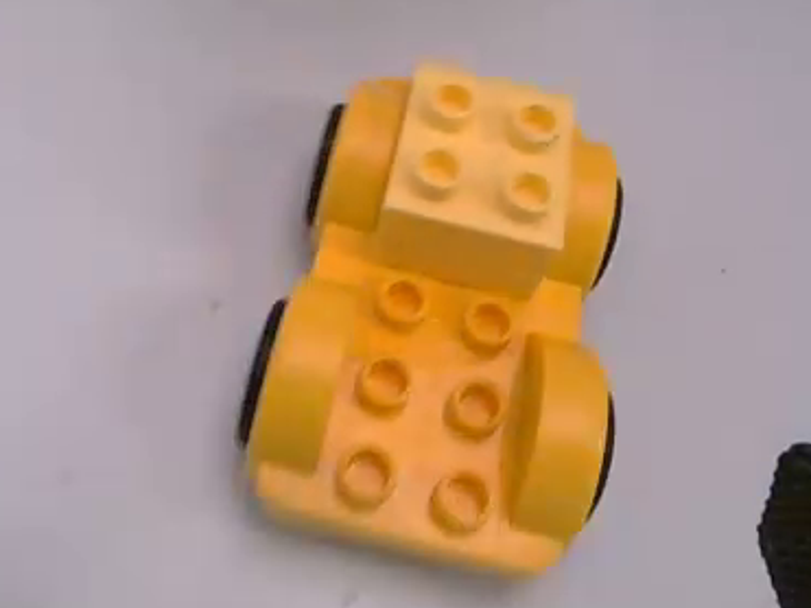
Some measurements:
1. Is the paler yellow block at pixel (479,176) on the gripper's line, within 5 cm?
Yes.
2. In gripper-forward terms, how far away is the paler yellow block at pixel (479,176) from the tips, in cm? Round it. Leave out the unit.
7
